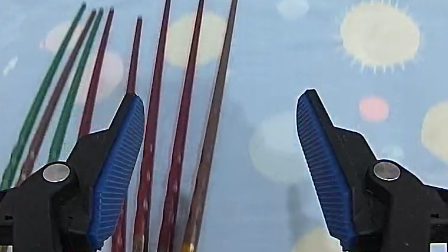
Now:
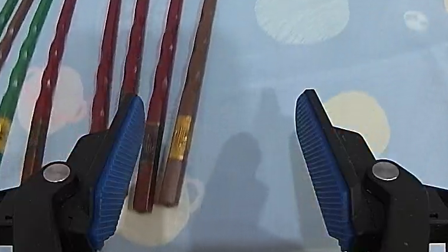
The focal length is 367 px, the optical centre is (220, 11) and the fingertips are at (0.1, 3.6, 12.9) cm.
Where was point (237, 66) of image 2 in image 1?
[234, 202]
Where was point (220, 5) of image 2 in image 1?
[219, 142]
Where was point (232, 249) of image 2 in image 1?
out of view
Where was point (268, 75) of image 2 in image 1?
[261, 210]
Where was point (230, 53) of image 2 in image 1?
[227, 190]
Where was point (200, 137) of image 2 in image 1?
out of view
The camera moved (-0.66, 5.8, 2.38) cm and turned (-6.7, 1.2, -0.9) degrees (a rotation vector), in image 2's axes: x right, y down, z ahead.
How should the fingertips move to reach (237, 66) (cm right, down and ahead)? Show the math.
In image 1: (234, 202)
Lens distortion: too large to triangulate
Depth ~ 17.1 cm
Right of the camera = (x - centre x) * depth / focal length = (237 - 220) * 17.1 / 367 = 0.8 cm
Down from the camera = (y - centre y) * depth / focal length = (66 - 11) * 17.1 / 367 = 2.6 cm
From the fingertips = (right, down, depth) - fingertips = (0.8, 2.6, 17.1) - (0.1, 3.6, 12.9) = (0.7, -1.0, 4.2) cm
Between the fingers? no
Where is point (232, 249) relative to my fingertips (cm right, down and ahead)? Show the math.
In image 1: out of view, so can't triangulate
Depth ~ 11.8 cm
Right of the camera ~ 0.5 cm
Down from the camera ~ 9.1 cm
From the fingertips = (right, down, depth) - fingertips = (0.5, 9.1, 11.8) - (0.1, 3.6, 12.9) = (0.4, 5.5, -1.1) cm
Between the fingers? no
